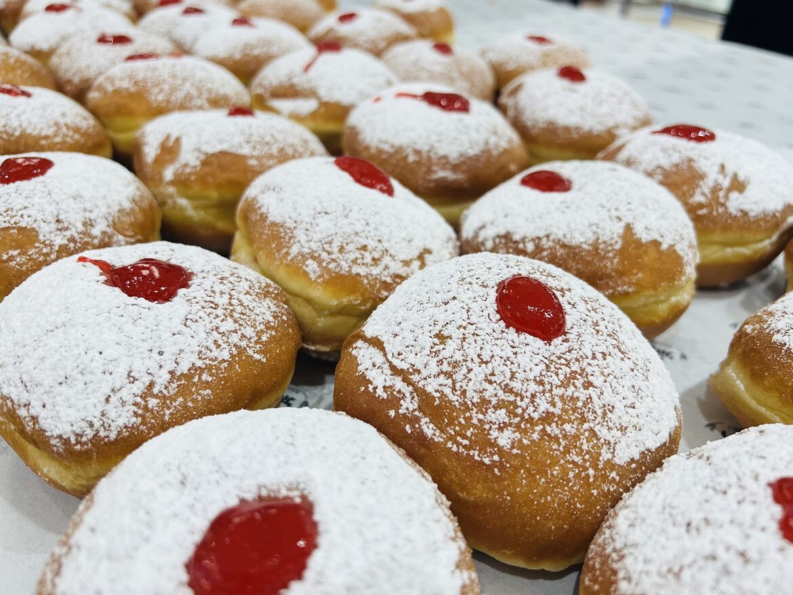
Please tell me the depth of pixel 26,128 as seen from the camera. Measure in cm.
Depth: 31.0 centimetres.
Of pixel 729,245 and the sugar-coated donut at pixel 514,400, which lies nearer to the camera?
The sugar-coated donut at pixel 514,400, it seems.
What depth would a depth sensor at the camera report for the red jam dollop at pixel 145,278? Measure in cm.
23.2 centimetres, roughly.
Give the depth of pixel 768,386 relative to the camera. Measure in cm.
Maybe 24.2 centimetres.
